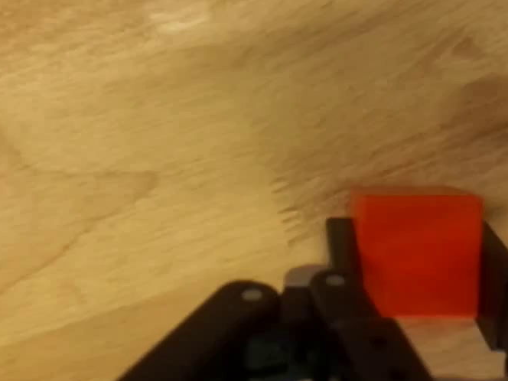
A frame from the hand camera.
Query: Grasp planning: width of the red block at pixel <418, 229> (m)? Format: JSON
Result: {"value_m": 0.031}
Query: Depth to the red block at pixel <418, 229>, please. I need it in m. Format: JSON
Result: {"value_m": 0.147}
